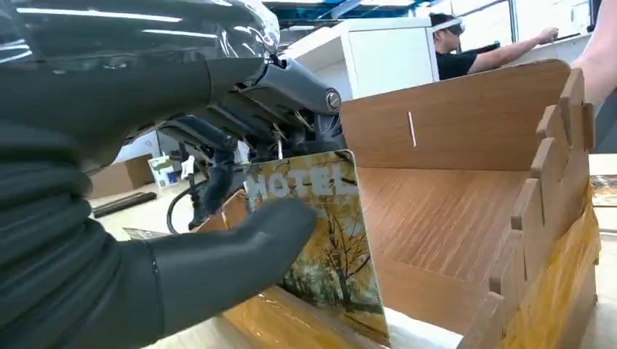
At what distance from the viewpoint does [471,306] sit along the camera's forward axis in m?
0.125

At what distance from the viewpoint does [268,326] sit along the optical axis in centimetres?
14.8

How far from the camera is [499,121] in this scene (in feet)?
0.572

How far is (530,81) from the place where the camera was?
0.519 feet

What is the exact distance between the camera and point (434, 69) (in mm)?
550

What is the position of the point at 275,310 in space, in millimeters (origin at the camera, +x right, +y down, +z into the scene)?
(-14, 57, 133)

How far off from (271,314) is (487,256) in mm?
101

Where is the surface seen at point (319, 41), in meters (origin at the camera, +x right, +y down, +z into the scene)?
(0.017, -0.207, 0.485)

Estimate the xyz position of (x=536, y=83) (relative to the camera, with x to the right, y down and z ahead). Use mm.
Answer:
(114, -46, 156)

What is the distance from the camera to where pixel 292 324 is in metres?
0.124

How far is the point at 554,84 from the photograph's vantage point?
0.496 ft

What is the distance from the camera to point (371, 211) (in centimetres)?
21.7

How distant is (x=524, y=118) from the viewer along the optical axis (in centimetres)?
16.5
